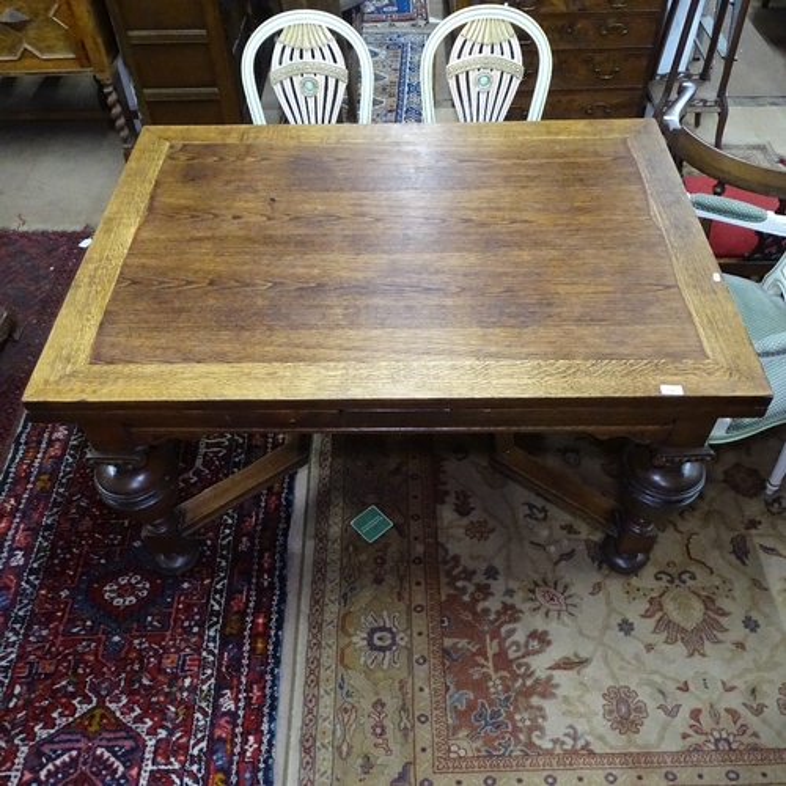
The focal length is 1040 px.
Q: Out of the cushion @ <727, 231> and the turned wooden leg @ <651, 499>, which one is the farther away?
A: The cushion
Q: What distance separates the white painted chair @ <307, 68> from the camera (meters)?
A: 2.89 metres
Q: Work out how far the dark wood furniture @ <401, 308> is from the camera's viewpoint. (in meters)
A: 2.25 metres
